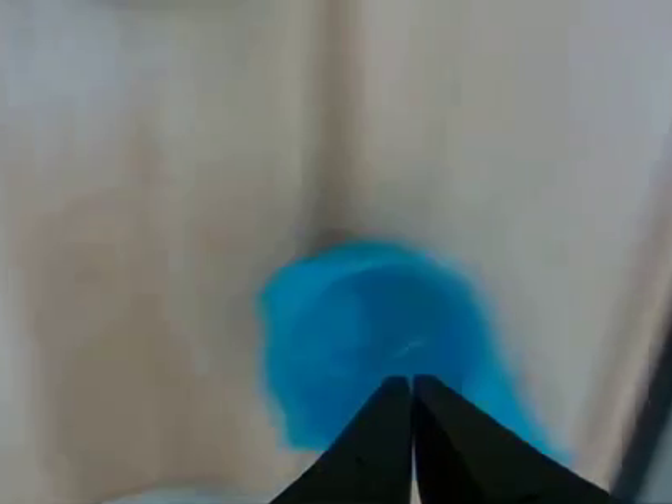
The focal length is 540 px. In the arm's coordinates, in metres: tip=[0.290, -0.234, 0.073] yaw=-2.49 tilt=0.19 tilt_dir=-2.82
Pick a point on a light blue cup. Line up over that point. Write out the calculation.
Light blue cup: pixel (372, 316)
Going straight down, the gripper lands at: (359, 292)
Error right in the picture ≈ 0.004 m
Error up in the picture ≈ -0.009 m
Picture right, in the arm's axes = (cos(yaw), sin(yaw)) = (cos(-2.49), sin(-2.49)) = (-0.795, -0.606)
Picture up, in the arm's axes = (-sin(yaw), cos(yaw)) = (0.606, -0.795)
Move = error right · picture right + error up · picture up = 0.004 · (-0.795, -0.606) + (-0.009) · (0.606, -0.795) = (-0.009, 0.005) m
New position = tip + move = (0.290, -0.234) + (-0.009, 0.005) = (0.281, -0.229) m
Distance to move = √((-0.009)² + 0.005²) = 0.010 m
Lined up to begin with (within 0.02 m)? 0.010 < 0.02, so yes
